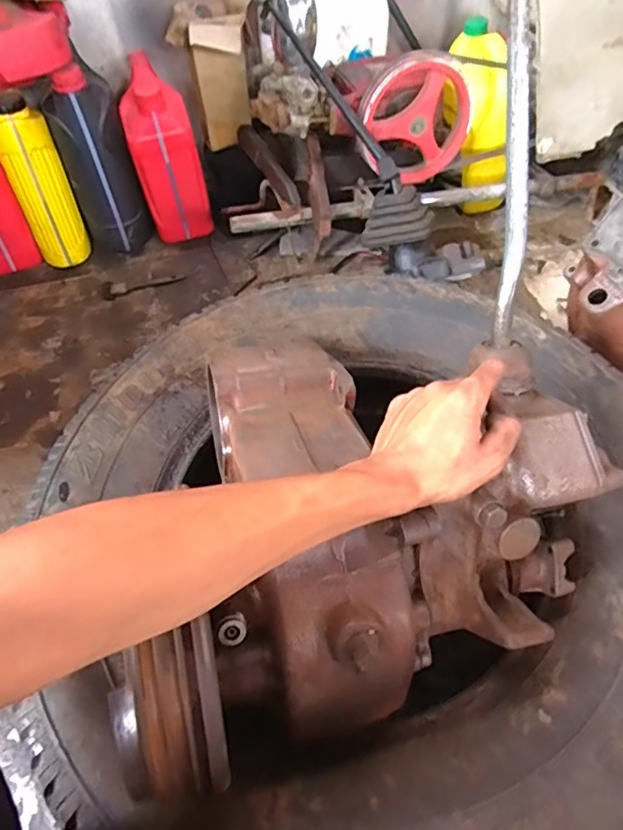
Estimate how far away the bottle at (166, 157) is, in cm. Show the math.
Edge pixels: (136, 51), (188, 241)
Real size ≈ 37.1 cm
Size in the image = √((188 − 136)² + (241 − 51)²) = 197 px
Focal length ≈ 540 px
Depth = focal length × real size / size in the image = 540 × 37.1 / 197 = 101.7 cm
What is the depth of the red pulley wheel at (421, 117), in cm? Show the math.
Edge pixels: (391, 66), (453, 160)
Real size ≈ 18.2 cm
Size in the image = √((453 − 391)² + (160 − 66)²) = 113 px
Depth = focal length × real size / size in the image = 540 × 18.2 / 113 = 87.0 cm
